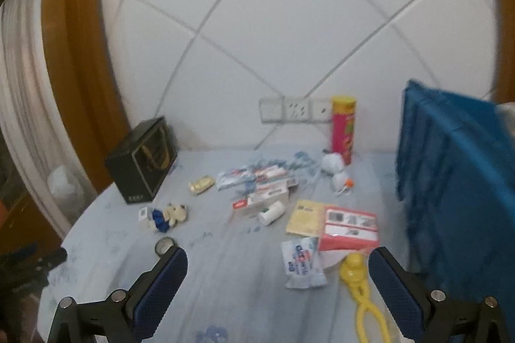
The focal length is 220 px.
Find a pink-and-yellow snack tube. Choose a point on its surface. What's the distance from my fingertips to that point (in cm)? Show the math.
Where the fingertips would meet: at (279, 244), depth ~ 12.9 cm
Pink-and-yellow snack tube: at (344, 124), depth ~ 57.0 cm
Ahead = object depth - fingertip depth = 57.0 - 12.9 = 44.1 cm
Right of the fingertips ~ 18.0 cm
Down from the fingertips ~ -19.9 cm
Total distance = sqrt(ahead**2 + right**2 + down**2) = sqrt(44.1**2 + 18.0**2 + (-19.9)**2) = 51.6 cm
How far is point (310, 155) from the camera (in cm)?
71.6
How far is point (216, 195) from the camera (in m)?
0.601
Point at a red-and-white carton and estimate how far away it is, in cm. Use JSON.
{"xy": [349, 231], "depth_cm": 39.1}
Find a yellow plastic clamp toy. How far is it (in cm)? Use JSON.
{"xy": [360, 292], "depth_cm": 33.6}
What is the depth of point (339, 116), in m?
0.563
